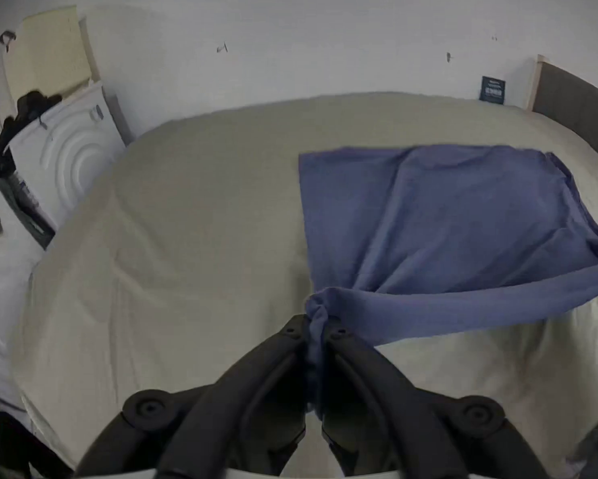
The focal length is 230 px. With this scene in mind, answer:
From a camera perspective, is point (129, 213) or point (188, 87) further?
point (188, 87)

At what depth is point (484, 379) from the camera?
0.151 metres

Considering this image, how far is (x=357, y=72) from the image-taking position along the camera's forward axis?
758 mm

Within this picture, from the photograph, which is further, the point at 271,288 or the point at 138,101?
the point at 138,101

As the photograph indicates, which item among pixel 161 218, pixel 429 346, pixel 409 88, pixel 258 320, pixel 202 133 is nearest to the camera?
pixel 429 346

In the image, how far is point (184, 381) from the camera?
0.199 m

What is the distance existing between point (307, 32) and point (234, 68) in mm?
334

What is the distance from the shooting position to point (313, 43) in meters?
0.676

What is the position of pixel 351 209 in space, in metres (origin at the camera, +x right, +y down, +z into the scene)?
(0.073, -0.041, 0.307)

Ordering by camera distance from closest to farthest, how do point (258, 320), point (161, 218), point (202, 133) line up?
point (258, 320), point (161, 218), point (202, 133)

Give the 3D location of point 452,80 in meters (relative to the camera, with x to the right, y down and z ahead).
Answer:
(0.694, -0.722, 0.715)

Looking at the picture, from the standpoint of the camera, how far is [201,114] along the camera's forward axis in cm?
90.0

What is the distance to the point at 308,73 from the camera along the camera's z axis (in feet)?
2.542

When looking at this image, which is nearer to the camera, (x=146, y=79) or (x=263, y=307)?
(x=263, y=307)

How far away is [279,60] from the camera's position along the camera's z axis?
2.415ft

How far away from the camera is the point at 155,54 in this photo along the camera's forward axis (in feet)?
2.169

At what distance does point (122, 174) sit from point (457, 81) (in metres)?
1.404

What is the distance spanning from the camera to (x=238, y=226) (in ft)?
1.102

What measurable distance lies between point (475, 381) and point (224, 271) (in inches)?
12.38

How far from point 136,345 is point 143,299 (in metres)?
0.067

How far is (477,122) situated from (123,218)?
1003 mm

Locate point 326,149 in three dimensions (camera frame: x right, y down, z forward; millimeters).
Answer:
(56, -190, 456)

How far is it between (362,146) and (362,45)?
0.620 m
